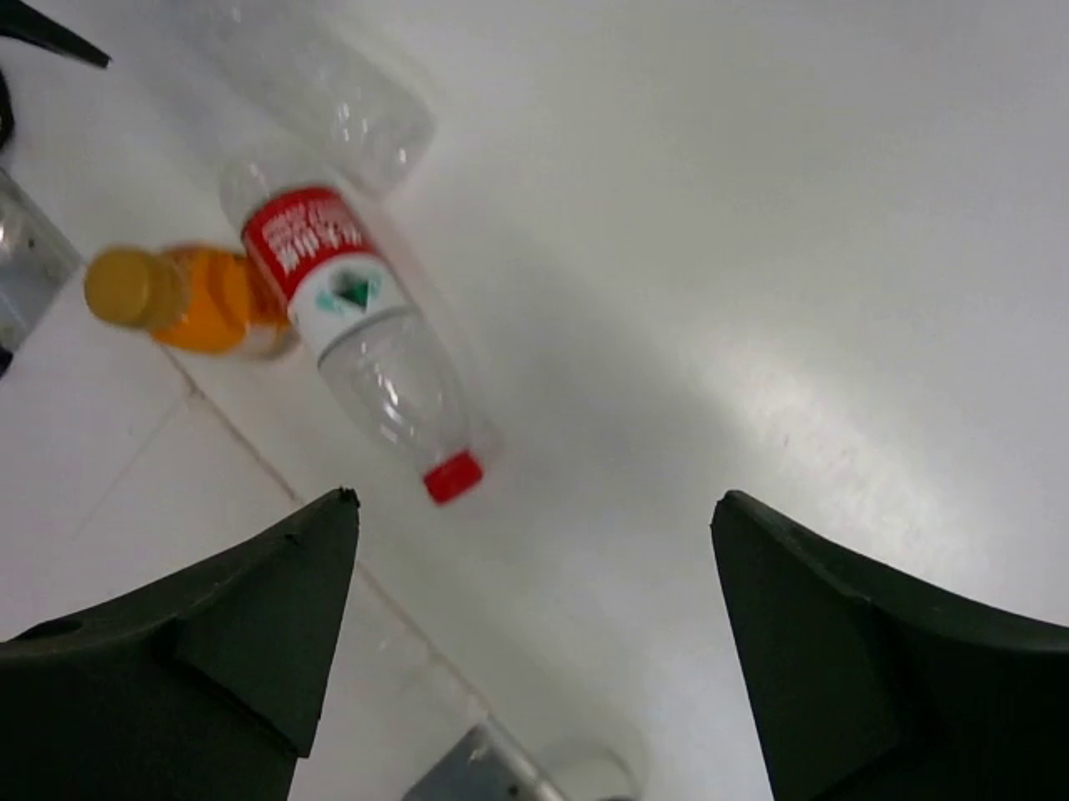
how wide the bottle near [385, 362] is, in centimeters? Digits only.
5.9
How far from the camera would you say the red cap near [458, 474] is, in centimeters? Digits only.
35.8
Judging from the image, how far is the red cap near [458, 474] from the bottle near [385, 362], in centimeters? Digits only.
7.3
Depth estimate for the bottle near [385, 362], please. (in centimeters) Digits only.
36.0
